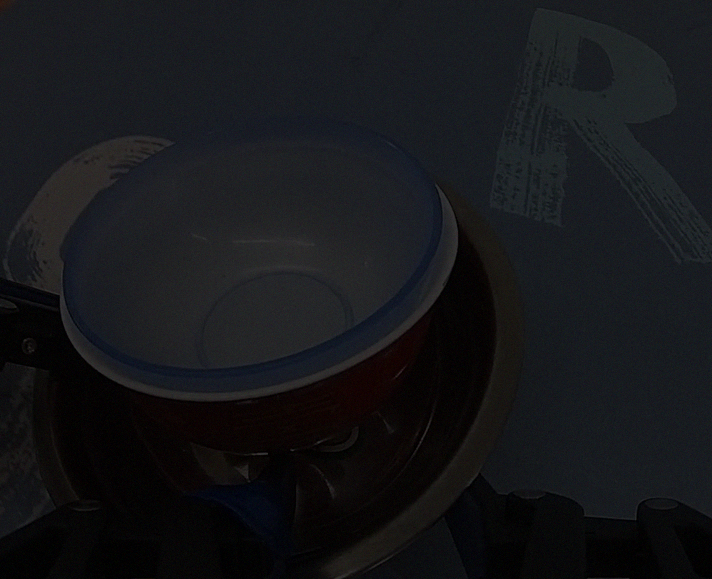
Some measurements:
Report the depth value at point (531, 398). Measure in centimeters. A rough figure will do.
21 centimeters
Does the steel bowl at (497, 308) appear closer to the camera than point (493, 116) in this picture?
yes
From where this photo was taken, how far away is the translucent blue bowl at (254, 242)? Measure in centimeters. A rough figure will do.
17 centimeters
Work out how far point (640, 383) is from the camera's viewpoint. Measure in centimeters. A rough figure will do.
20 centimeters
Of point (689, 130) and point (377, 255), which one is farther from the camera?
point (689, 130)
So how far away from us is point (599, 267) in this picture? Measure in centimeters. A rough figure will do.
24 centimeters
